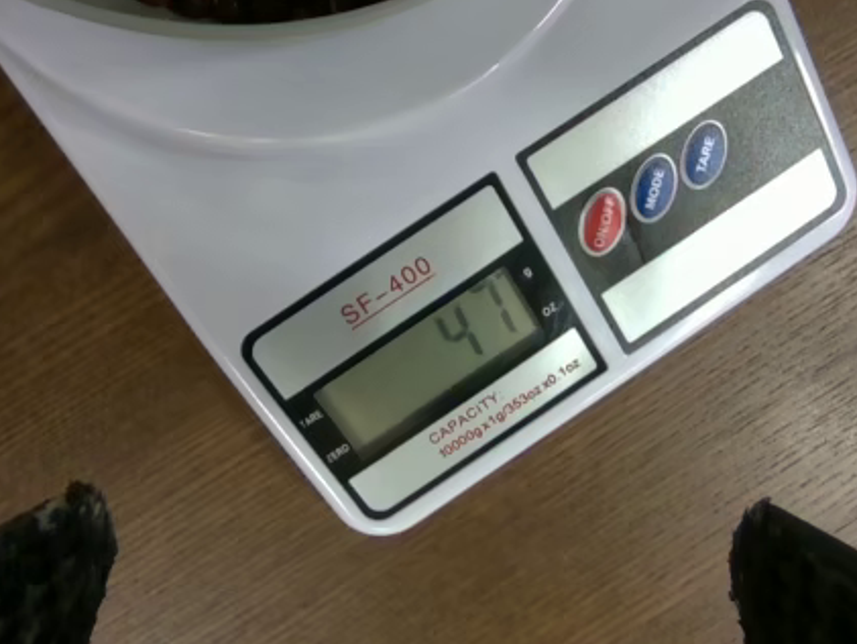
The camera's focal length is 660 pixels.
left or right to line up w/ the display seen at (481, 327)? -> right
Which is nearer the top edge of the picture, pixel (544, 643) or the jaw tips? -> the jaw tips
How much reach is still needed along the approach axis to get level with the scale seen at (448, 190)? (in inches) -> 2.8 inches
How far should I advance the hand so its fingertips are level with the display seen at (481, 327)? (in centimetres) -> 6.4 centimetres
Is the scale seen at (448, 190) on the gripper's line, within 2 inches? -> yes
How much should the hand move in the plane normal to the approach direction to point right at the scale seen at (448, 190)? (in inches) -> right 0.1 inches, up 1.2 inches
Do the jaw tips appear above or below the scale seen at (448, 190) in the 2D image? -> below
